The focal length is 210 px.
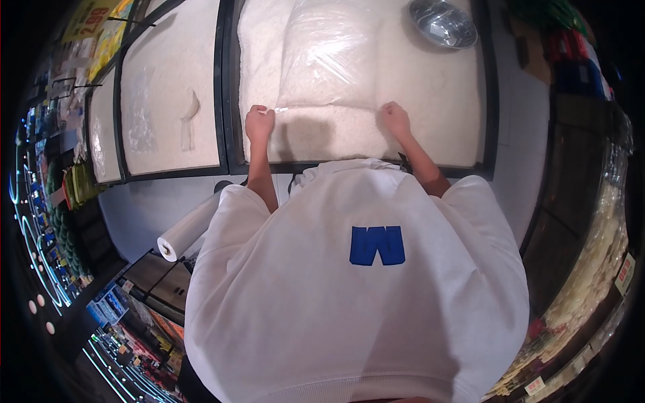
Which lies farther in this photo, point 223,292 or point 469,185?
point 469,185

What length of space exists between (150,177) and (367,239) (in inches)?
32.83

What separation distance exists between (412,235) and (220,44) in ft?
2.222

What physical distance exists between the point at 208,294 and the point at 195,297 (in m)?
0.016

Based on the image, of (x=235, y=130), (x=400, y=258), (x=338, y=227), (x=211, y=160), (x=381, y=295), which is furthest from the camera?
(x=211, y=160)

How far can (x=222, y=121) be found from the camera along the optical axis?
19.94 inches

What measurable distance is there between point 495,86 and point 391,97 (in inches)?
12.92

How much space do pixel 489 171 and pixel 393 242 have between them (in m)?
0.507

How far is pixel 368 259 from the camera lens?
183 mm

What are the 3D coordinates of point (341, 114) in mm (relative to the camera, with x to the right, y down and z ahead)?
(37, -238, 517)

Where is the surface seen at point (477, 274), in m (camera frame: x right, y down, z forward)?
(0.148, 0.070, 0.156)

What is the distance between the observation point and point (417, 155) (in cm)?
40.6

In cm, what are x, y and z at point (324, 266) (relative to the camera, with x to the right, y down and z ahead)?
(-0.3, 5.5, 17.8)

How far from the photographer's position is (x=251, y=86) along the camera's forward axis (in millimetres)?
495

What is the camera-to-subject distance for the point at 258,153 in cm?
41.8

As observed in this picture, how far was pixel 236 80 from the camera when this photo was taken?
1.594ft

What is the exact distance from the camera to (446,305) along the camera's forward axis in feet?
0.459

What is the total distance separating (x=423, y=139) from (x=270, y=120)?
1.391ft

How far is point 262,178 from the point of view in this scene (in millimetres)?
417

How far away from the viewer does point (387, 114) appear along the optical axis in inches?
18.69

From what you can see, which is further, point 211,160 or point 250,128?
point 211,160

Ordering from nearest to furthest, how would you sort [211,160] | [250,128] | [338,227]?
[338,227], [250,128], [211,160]

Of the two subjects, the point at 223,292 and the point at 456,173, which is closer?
the point at 223,292
